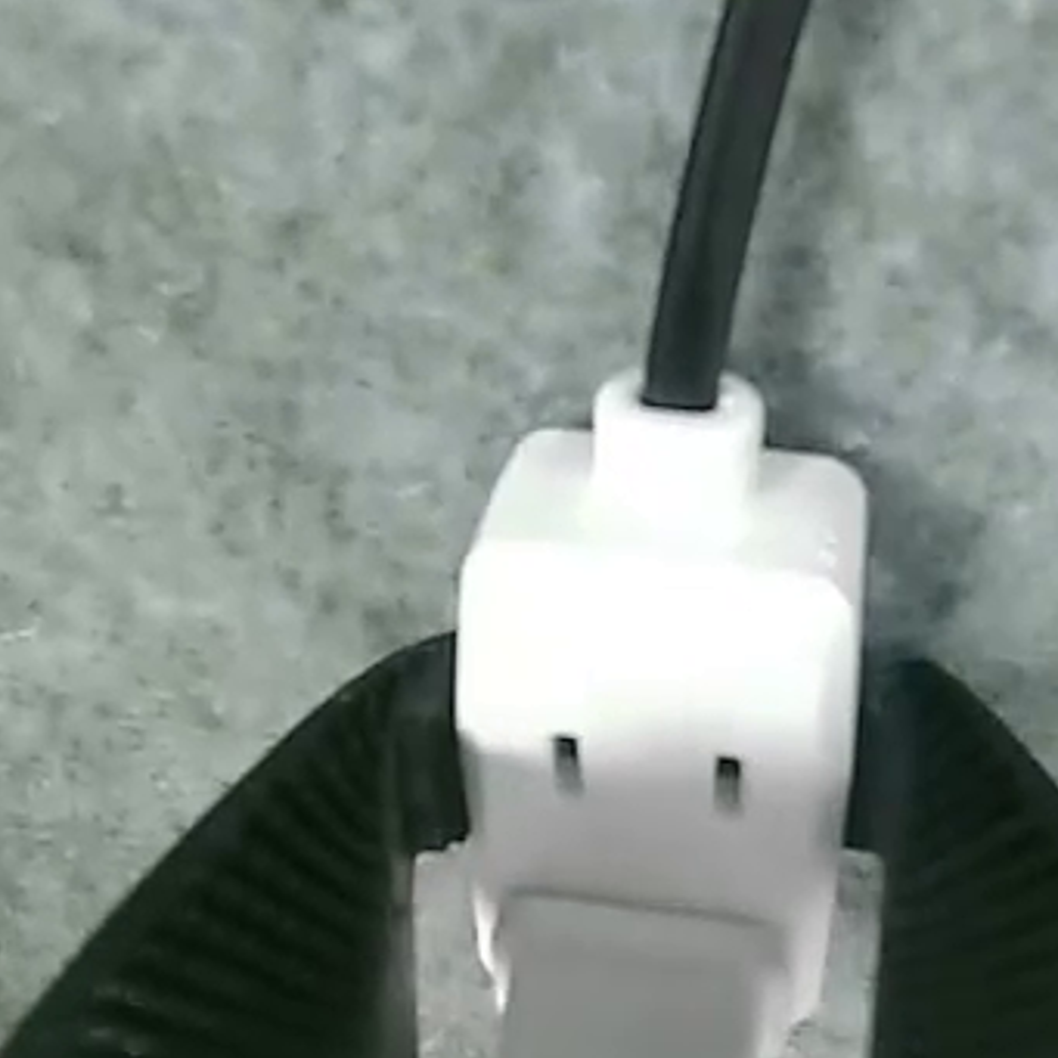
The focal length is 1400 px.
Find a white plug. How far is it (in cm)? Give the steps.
Position in the image: (659, 656)
Edges: (469, 780), (844, 799)
Apparent size = √((844 - 469)² + (799 - 780)²) = 375 px
True size ≈ 2.9 cm
Depth = focal length · true size / apparent size = 1400 · 2.9 / 375 = 10.8 cm
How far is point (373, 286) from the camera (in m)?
0.11
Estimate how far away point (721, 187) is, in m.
0.09
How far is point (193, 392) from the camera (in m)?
0.12
